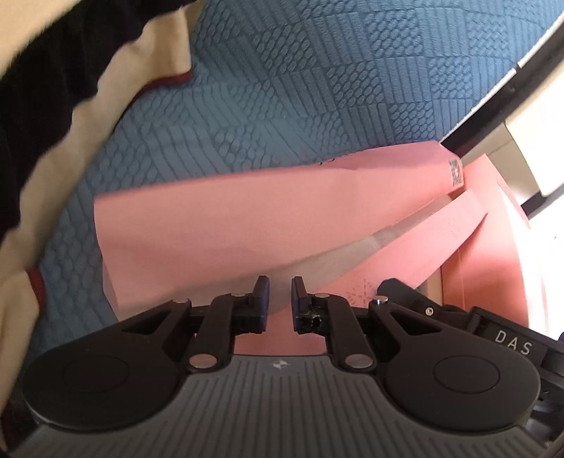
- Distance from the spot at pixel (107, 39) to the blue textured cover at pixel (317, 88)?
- My estimate is 26.1 cm.
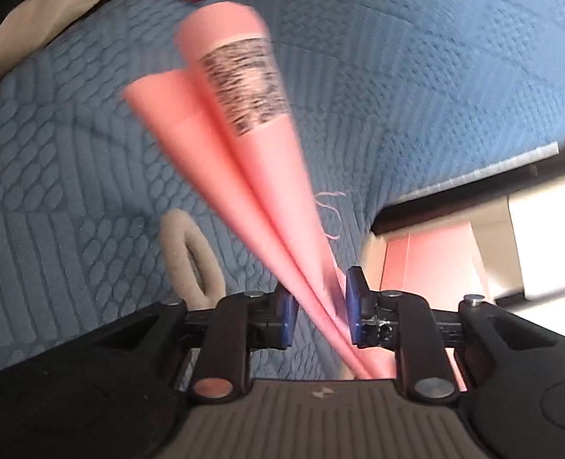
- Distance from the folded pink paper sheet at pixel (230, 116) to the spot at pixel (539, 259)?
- My estimate is 68.3 cm.
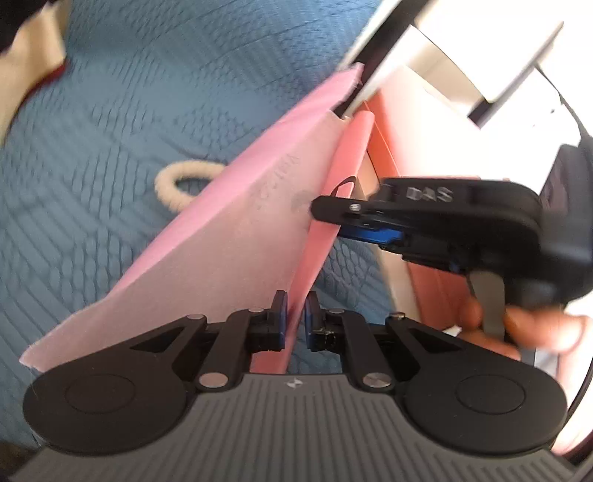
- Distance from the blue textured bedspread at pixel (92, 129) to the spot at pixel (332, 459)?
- My estimate is 24.7 cm.
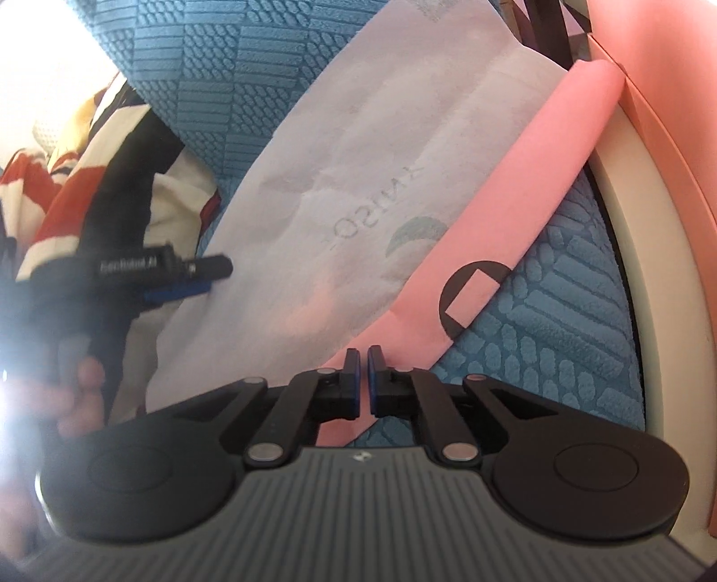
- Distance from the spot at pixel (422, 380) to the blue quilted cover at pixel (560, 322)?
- My estimate is 8.3 cm.
